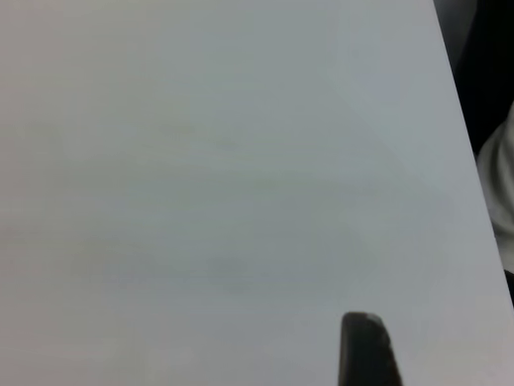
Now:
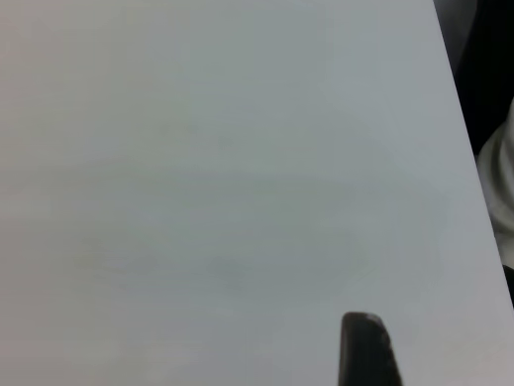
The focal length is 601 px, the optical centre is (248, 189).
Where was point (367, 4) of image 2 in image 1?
[368, 4]
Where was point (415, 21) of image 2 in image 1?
[415, 22]
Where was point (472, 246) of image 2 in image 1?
[472, 248]
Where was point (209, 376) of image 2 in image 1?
[210, 377]
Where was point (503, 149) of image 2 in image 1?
[501, 150]
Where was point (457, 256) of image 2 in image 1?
[456, 258]
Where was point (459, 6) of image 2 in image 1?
[458, 6]
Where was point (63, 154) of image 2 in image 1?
[64, 154]
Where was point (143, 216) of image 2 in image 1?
[143, 217]
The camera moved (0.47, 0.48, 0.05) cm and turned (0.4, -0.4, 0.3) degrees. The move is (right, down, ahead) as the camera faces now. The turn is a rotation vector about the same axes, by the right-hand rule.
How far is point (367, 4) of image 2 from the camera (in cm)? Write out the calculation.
In image 1: (368, 4)
Lens distortion: small
With the camera's turn undone = (368, 4) rotated by (-0.4, 0.4, -0.3) degrees = (371, 8)
Disparity in x = 371 - 367 = 4 px, too small to triangulate
Estimated depth: about 67.6 cm
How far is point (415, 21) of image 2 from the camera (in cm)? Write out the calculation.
In image 1: (415, 22)
Lens distortion: small
With the camera's turn undone = (415, 22) rotated by (-0.4, 0.4, -0.3) degrees = (418, 25)
Disparity in y = 25 - 21 = 4 px, too small to triangulate
Estimated depth: about 66.9 cm
